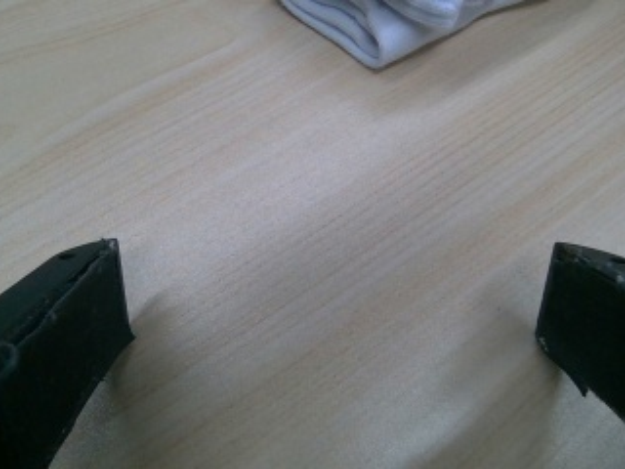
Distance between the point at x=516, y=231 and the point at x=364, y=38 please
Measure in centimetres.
7.3 centimetres
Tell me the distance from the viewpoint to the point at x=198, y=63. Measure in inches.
5.2 inches
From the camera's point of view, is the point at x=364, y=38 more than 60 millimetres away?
Yep
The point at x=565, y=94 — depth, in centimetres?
13.3 centimetres
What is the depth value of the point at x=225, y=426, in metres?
0.087 metres
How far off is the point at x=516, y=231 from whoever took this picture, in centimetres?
11.1 centimetres
